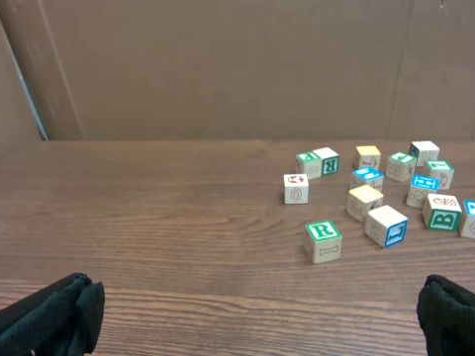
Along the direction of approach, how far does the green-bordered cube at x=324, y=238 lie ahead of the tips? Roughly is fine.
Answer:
about 0.19 metres
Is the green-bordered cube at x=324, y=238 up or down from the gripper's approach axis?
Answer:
down
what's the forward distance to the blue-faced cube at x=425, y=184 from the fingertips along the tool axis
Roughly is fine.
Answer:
about 0.28 metres
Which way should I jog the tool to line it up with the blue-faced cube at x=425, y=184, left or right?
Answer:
right
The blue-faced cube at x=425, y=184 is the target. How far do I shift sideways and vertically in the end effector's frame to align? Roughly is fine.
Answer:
right by 0.22 metres and down by 0.11 metres
